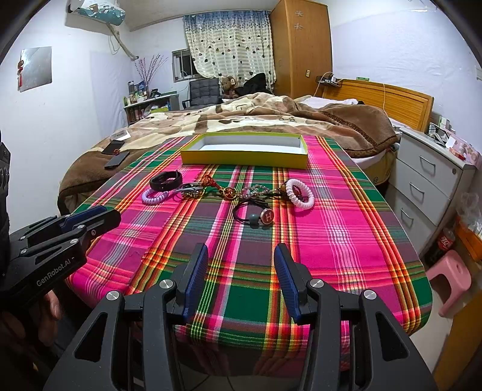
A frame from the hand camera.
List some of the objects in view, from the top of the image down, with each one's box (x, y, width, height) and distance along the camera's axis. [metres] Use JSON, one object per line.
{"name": "brown blanket", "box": [58, 93, 338, 121], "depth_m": 0.764}
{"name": "black smartphone", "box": [102, 140, 23, 15], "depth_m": 0.783}
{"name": "black smartphone", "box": [104, 151, 26, 18], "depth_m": 0.659}
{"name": "black bracelet", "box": [149, 171, 34, 21], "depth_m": 0.341}
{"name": "white coil hair tie", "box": [286, 179, 28, 31], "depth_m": 0.278}
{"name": "purple coil hair tie", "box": [142, 188, 27, 17], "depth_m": 0.289}
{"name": "black bracelet", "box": [232, 198, 42, 30], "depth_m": 0.232}

